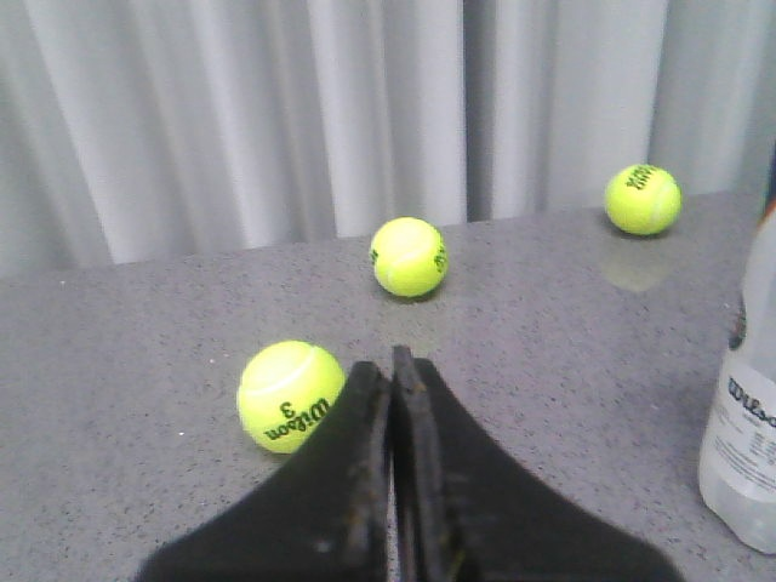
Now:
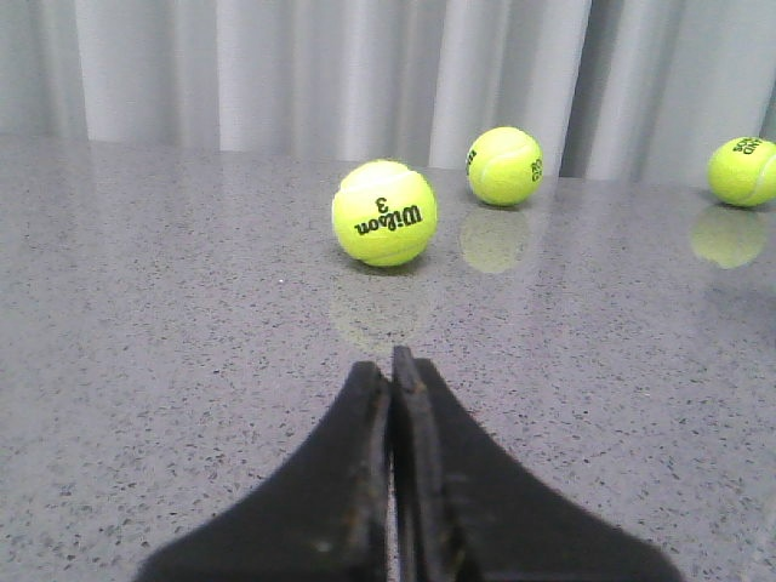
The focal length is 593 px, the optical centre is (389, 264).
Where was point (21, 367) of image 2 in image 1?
out of view
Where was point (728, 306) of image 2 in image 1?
[638, 415]
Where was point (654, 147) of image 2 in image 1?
[552, 169]
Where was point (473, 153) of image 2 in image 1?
[375, 253]
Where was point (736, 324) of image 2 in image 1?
[648, 444]
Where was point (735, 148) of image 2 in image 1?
[628, 183]
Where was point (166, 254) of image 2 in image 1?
[76, 484]
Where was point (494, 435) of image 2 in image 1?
out of view
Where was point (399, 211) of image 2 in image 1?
[307, 407]
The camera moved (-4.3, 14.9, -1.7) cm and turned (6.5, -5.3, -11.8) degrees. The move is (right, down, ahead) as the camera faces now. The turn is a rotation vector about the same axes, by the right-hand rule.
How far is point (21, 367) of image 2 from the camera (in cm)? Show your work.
Match in image 1: out of view, so can't triangulate
Depth by eye ≈ 26.8 cm
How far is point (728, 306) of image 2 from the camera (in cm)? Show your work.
Match in image 1: (638, 415)
Lens distortion: small
Corrected for the turn = (638, 415) rotated by (-6.5, 5.3, 11.8) degrees = (670, 556)
Parallax in y = 556 − 306 = 250 px
Pixels from centre = 556 − 264 = 292 px
Depth = (focal length × move down − pixels from centre × move ahead) / parallax = (593 × 14.9 − 292 × (-1.7)) / 250 = (8835.7 − (-496.4)) / 250 = 9332.1 / 250 = 37.3 cm
